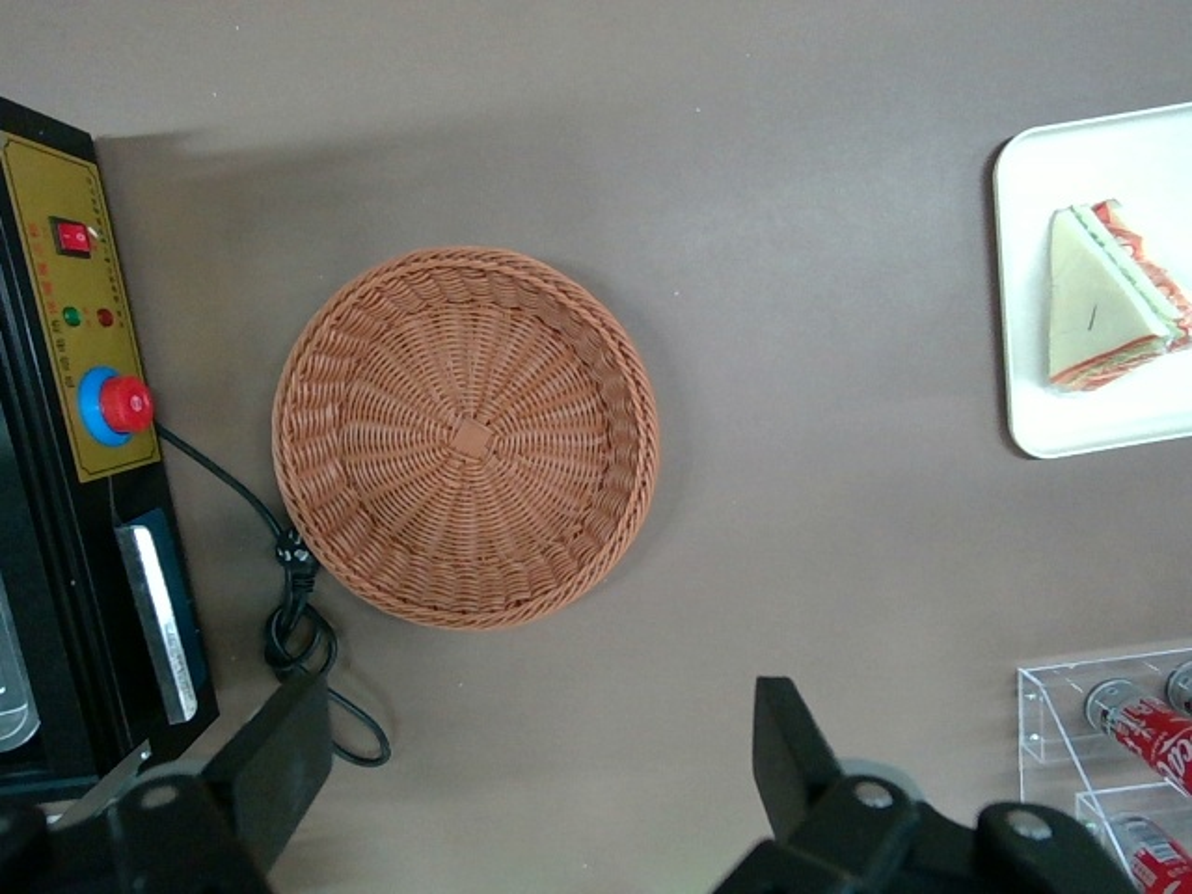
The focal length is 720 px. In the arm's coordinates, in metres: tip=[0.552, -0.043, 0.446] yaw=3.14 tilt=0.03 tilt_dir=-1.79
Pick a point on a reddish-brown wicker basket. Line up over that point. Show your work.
Reddish-brown wicker basket: at (466, 418)
Spot straight below the gripper: (579, 451)
Error right in the picture ≈ -0.089 m
Error up in the picture ≈ 0.029 m
Picture right, in the arm's axes = (cos(yaw), sin(yaw)) = (cos(3.14), sin(3.14)) = (-1.000, 0.002)
Picture up, in the arm's axes = (-sin(yaw), cos(yaw)) = (-0.002, -1.000)
Move = error right × picture right + error up × picture up = -0.089 × (-1.000, 0.002) + 0.029 × (-0.002, -1.000) = (0.089, -0.029) m
New position = tip + move = (0.552, -0.043) + (0.089, -0.029) = (0.641, -0.072) m
Distance to move = √(0.089² + (-0.029)²) = 0.094 m
Lined up already (within 0.02 m)? 0.094 ≥ 0.02, so no
